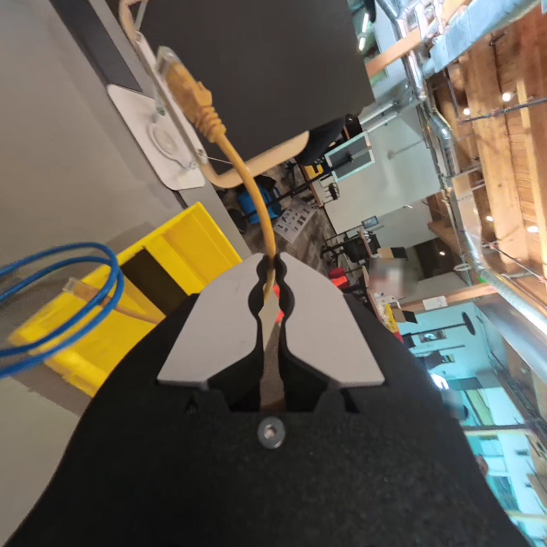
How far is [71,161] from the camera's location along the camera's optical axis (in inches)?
13.78

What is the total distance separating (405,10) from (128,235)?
5616 millimetres

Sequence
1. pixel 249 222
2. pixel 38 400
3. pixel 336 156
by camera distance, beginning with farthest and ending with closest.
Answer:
1. pixel 249 222
2. pixel 336 156
3. pixel 38 400

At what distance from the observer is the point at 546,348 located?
353.4 cm

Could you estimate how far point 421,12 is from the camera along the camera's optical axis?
3.24m

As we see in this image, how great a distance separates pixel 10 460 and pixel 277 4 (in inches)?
29.75

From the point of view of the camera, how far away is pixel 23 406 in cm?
22.9

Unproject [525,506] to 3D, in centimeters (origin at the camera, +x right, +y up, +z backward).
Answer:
(478.9, -444.2, -436.6)

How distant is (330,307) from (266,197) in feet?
7.29

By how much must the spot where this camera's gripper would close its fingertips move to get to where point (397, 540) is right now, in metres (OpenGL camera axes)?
(0.020, -0.053, 0.107)

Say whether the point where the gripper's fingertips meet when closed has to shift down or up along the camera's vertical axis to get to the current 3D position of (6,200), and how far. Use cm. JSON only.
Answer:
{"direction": "up", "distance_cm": 7.7}

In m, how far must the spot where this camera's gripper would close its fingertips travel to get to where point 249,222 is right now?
2.21

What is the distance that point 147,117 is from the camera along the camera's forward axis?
0.53m

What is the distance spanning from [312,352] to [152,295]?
0.37 metres

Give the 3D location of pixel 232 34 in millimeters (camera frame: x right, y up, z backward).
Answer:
(-74, 431, -414)

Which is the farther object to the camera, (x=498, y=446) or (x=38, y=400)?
(x=498, y=446)

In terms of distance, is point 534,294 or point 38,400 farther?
point 534,294

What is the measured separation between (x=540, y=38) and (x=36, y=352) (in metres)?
4.70

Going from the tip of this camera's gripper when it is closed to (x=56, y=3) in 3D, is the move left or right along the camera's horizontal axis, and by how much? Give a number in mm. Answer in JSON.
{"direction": "left", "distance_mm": 399}

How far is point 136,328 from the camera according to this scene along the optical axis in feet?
1.14

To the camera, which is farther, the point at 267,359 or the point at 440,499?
the point at 267,359

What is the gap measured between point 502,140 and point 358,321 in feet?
19.09

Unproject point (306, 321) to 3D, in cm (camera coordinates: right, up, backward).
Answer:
(1.2, -1.7, -8.2)

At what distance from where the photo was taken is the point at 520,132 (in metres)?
3.57

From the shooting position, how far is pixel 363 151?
1.66m

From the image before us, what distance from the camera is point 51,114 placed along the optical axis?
1.145 ft

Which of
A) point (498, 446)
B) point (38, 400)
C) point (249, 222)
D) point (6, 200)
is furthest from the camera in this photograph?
point (498, 446)
